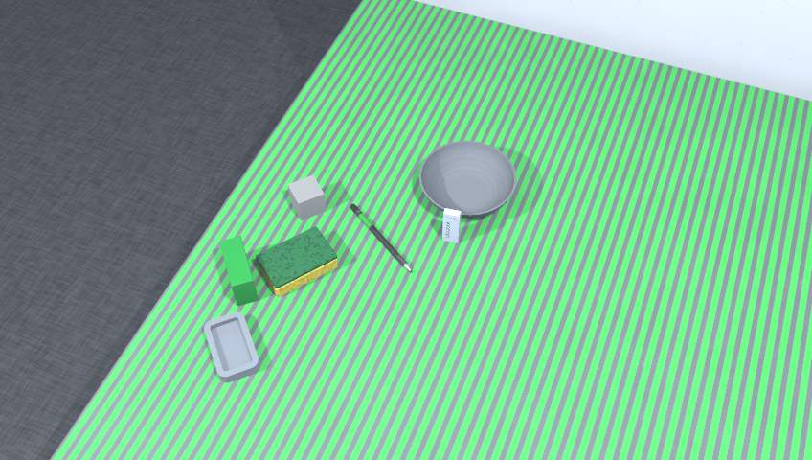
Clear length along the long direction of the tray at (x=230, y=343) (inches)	3
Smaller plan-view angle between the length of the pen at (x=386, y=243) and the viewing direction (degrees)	36
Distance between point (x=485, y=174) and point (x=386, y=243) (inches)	7
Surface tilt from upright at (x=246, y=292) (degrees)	0
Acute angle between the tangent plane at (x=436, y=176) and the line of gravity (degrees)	51
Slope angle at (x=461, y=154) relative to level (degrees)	52
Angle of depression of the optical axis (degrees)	53
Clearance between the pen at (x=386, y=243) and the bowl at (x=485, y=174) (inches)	3
